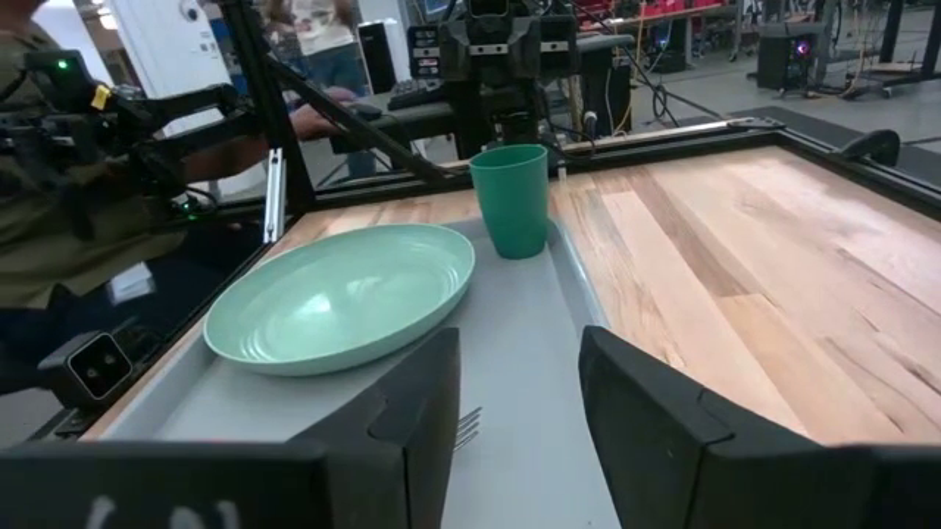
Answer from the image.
**Let me know the length of the cup.
(A) 12.4 centimeters
(B) 6.3 centimeters**
(A)

**Looking at the cup, how wide is it?
(A) 3.5 centimeters
(B) 0.9 centimeters
(C) 6.9 centimeters
(D) 1.8 centimeters**
(C)

**Which is nearer to us in this shot, the fork or the cup?
(A) the fork
(B) the cup**
(A)

**How far does the plate lie from the point of view of this shot?
(A) 48.6 centimeters
(B) 16.5 centimeters
(C) 23.7 centimeters
(D) 33.9 centimeters**
(A)

